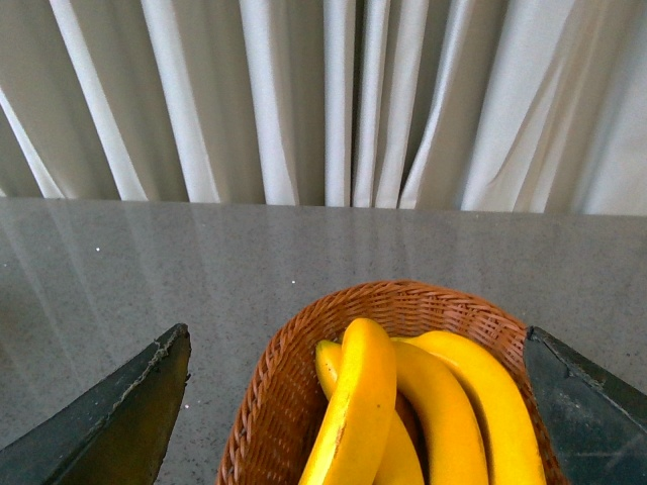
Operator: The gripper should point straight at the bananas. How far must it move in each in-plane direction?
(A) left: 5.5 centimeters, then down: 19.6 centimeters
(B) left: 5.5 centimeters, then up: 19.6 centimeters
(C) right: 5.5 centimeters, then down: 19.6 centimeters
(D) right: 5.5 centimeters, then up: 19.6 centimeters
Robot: (C) right: 5.5 centimeters, then down: 19.6 centimeters
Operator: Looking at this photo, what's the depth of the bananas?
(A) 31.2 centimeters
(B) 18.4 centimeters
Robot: (A) 31.2 centimeters
